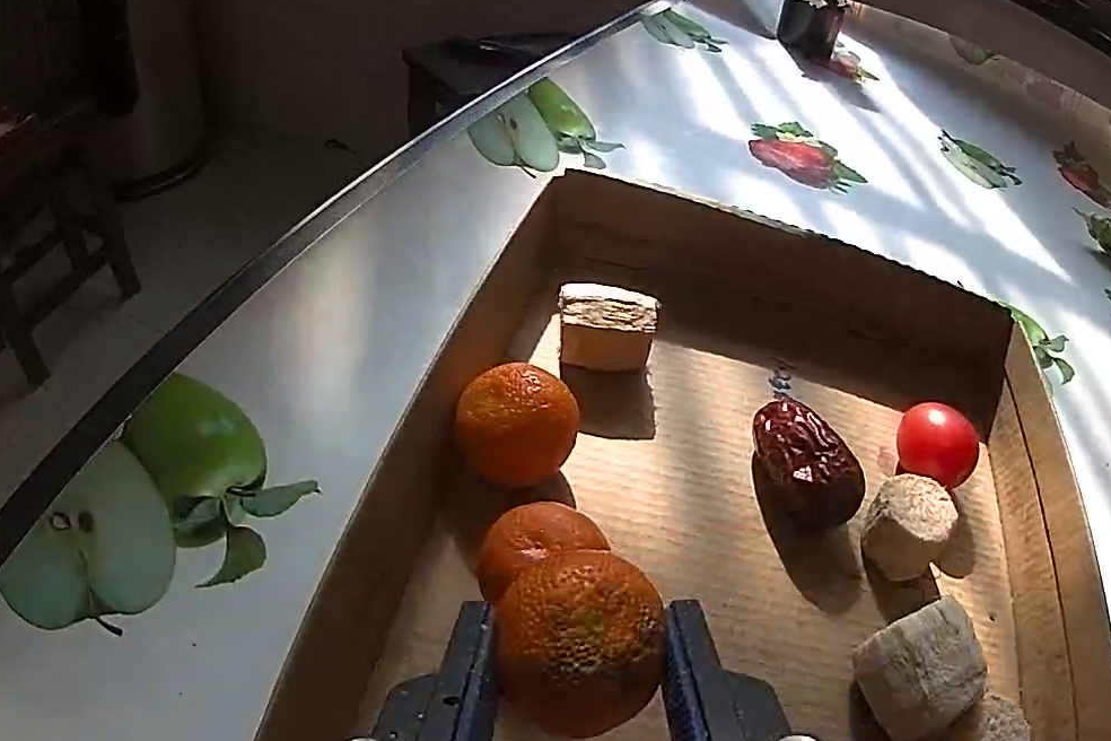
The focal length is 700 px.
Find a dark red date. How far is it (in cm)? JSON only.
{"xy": [813, 477], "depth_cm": 19.5}
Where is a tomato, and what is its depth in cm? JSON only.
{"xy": [938, 446], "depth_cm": 20.9}
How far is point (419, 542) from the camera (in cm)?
18.4
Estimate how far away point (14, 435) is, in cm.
100.5
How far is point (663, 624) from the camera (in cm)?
11.5
